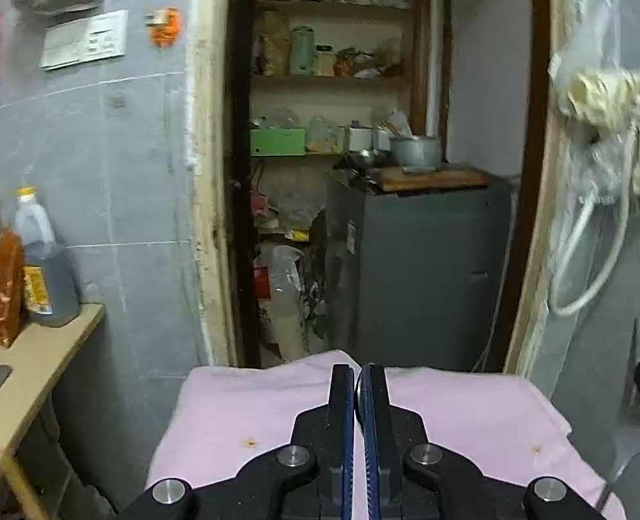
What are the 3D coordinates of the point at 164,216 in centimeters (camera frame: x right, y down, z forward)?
(-28.2, -7.9, 68.2)

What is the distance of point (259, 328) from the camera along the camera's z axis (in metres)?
1.707

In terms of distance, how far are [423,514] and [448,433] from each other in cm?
41.4

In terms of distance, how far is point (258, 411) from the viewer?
446 millimetres

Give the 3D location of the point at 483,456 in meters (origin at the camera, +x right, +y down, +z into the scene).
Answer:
(0.182, 0.223, 0.388)

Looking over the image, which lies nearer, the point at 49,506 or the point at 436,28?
the point at 49,506

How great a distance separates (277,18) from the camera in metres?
1.693

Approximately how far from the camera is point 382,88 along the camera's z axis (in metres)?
1.913

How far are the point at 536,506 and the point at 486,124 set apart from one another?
1.496 m

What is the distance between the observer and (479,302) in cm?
123.3

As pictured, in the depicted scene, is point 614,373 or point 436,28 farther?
point 436,28

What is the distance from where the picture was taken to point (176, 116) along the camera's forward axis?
0.625m

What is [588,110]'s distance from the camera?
0.572 meters

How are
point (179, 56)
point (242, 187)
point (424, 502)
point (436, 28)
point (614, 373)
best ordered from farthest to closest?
point (436, 28) > point (242, 187) > point (614, 373) > point (179, 56) > point (424, 502)

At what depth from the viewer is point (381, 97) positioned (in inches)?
75.86

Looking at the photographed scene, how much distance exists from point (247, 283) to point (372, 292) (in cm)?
62.1

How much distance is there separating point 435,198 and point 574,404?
688 millimetres

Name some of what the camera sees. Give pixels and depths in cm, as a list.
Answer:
- pink floral cloth [245,420]: 43.2 cm
- open pantry doorway [382,115]: 195.0 cm
